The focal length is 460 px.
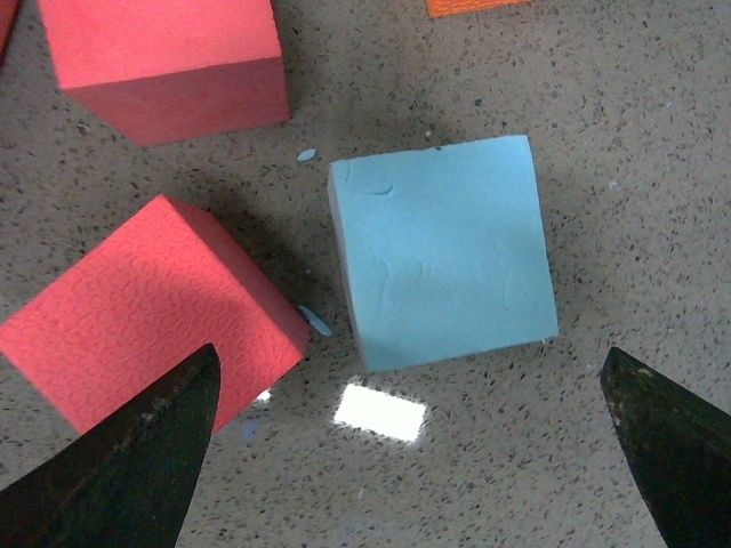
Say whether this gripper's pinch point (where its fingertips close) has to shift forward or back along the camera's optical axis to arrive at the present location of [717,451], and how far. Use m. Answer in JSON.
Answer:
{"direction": "back", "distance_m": 0.031}

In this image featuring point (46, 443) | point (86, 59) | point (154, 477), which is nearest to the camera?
point (154, 477)

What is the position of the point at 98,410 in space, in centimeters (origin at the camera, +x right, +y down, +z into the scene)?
(-6.9, 3.4, 11.7)

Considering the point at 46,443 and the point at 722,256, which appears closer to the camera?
the point at 46,443

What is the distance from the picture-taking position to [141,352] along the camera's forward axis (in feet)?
0.388

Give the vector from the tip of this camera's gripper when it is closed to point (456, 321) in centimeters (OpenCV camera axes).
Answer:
(1.6, -0.7, 2.8)

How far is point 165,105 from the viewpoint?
13.8 centimetres

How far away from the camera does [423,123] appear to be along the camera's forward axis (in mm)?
188

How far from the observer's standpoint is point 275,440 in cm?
18.1

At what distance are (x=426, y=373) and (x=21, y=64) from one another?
0.195 metres

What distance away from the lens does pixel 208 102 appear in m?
0.141

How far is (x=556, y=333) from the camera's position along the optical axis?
13.3 centimetres

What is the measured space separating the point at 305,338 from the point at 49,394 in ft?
0.234

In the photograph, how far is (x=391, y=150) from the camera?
0.186 metres

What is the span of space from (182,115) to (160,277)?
61 millimetres

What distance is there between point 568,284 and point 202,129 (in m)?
0.162

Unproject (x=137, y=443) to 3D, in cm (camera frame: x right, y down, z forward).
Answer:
(-3.5, 2.5, 7.0)

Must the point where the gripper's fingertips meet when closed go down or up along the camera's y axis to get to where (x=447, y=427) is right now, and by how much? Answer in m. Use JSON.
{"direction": "down", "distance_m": 0.043}

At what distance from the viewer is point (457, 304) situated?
130mm

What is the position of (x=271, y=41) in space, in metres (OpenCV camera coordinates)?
(-0.025, -0.064, 0.121)

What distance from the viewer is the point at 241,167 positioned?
178mm

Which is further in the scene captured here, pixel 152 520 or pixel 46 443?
pixel 46 443

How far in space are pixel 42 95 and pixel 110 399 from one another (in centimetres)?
12.5

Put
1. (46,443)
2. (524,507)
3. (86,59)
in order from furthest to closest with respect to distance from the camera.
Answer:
1. (524,507)
2. (46,443)
3. (86,59)

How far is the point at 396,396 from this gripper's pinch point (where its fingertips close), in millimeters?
91

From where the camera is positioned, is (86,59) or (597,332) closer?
(86,59)

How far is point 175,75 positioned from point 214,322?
67 millimetres
